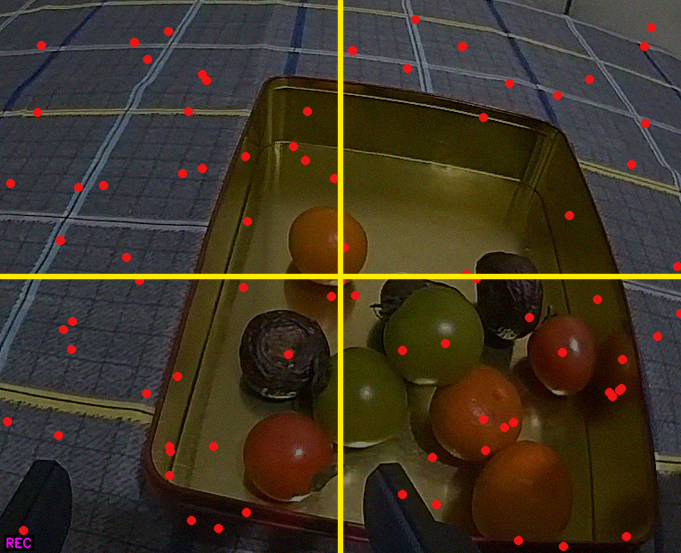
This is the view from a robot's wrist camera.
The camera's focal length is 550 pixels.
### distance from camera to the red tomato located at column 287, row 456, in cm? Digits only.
17.7

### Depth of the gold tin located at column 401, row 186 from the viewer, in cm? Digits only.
31.5

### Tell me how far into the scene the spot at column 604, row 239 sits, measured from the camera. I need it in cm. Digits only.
24.0

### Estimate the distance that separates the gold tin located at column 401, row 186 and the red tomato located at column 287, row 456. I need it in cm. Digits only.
18.6

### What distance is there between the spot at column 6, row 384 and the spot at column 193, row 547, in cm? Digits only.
11.2

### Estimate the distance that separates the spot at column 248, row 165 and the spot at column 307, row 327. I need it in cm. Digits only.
9.7

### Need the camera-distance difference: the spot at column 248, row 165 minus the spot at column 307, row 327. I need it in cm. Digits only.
5.1

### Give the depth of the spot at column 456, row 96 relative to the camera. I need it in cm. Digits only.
40.2

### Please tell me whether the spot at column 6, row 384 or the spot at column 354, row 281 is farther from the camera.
spot at column 354, row 281

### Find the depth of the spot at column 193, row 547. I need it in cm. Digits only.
17.5

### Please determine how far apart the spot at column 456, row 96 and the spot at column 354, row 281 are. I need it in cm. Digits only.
21.3

